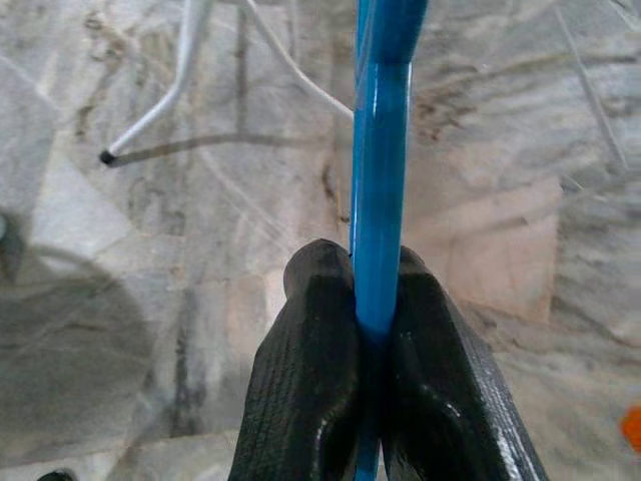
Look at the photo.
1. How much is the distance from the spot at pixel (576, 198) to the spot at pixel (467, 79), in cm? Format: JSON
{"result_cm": 37.9}
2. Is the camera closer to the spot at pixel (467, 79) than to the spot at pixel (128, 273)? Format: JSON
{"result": false}
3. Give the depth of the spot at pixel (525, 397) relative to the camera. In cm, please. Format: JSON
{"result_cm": 74.7}
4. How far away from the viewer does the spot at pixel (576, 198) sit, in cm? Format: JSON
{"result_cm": 90.0}
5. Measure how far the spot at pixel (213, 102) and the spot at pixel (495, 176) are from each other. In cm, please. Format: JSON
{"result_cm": 66.4}
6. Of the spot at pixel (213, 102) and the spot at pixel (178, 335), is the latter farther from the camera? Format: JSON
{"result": false}
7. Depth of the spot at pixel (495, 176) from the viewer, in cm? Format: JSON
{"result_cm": 90.4}
